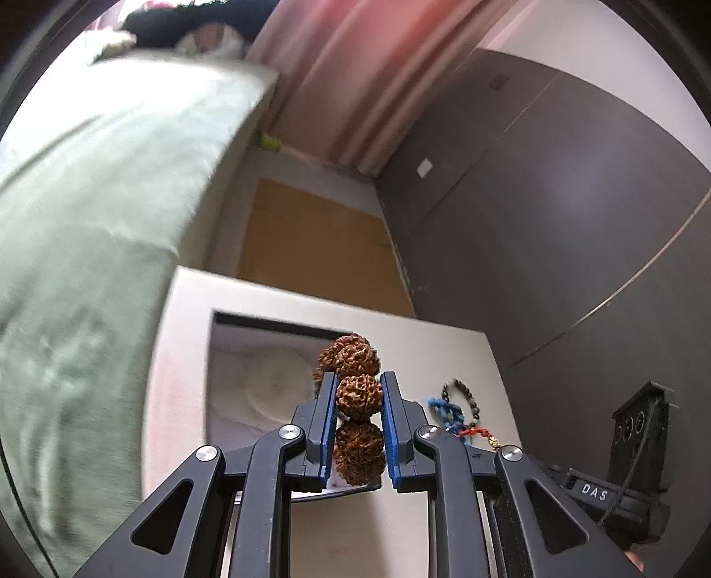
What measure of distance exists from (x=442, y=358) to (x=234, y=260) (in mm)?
690

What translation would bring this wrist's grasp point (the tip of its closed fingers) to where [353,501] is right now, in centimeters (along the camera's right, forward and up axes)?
(-0.3, 4.7, -11.7)

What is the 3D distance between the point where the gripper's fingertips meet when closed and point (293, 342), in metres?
0.075

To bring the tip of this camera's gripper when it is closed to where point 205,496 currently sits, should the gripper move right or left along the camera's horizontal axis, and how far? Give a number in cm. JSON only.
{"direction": "left", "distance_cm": 3.7}

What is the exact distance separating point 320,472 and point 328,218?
3.834 feet

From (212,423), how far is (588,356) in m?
0.734

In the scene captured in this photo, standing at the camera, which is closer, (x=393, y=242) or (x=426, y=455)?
(x=426, y=455)

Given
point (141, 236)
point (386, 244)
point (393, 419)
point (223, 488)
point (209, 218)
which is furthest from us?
point (386, 244)

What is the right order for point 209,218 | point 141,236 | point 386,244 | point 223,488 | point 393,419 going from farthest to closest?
point 386,244 → point 209,218 → point 141,236 → point 393,419 → point 223,488

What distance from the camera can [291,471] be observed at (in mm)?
66

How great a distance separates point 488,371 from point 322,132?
1.412m

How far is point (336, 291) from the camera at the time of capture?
92.1cm

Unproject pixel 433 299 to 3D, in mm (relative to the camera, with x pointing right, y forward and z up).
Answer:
(286, 1006, 38)

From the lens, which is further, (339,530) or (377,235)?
(377,235)

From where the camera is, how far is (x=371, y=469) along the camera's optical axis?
0.096m

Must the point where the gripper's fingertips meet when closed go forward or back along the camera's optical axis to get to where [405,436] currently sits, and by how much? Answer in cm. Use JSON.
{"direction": "back", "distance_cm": 5.2}

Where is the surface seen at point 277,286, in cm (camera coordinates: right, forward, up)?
(-24.4, 80.8, 6.9)

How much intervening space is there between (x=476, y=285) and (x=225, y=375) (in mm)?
833

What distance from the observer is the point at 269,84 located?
2.363 ft

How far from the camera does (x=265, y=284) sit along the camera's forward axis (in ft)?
2.575

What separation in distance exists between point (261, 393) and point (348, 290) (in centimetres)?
79.2

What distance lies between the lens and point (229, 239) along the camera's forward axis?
0.802m

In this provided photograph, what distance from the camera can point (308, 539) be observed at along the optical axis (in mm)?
142

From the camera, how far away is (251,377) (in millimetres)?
175

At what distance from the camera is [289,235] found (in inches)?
37.76

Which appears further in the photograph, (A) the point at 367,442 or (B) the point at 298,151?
(B) the point at 298,151

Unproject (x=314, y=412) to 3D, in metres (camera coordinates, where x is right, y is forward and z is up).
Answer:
(-0.015, 0.090, -0.036)
